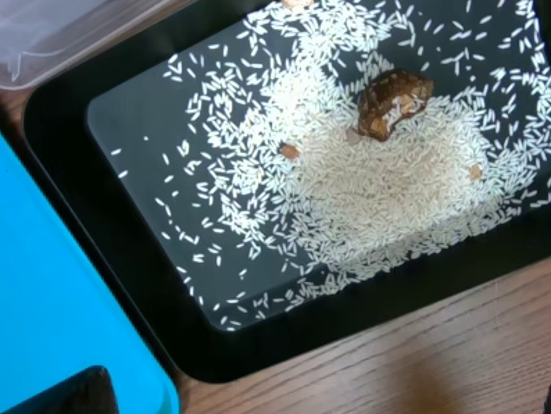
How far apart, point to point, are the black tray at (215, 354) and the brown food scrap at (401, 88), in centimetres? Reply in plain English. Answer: About 19.5 cm, straight-line.
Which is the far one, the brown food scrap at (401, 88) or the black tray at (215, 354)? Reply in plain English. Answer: Farther: the black tray
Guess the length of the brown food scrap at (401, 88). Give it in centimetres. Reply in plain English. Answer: Looks like 4.2 cm.
